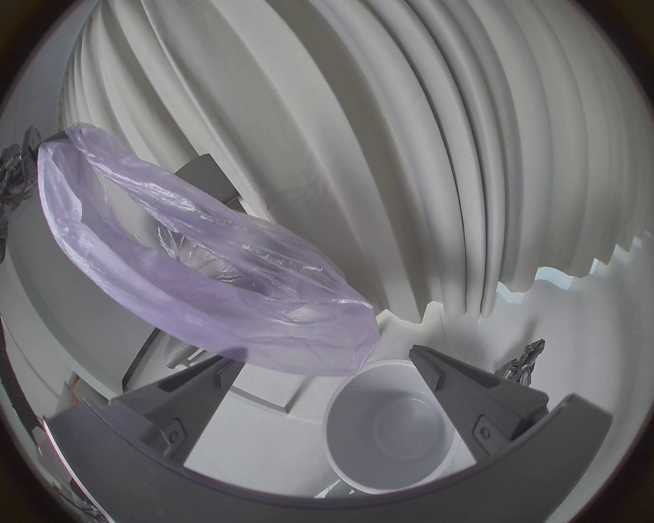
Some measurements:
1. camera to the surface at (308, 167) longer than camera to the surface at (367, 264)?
No.
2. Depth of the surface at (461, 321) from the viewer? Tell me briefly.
Estimated at 45.9 centimetres.
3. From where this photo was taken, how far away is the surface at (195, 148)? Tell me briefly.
Roughly 47.8 centimetres from the viewpoint.
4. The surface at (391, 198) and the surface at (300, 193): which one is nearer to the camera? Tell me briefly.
Looks like the surface at (391, 198).
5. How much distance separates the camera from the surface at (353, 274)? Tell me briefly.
51.3 centimetres, roughly.
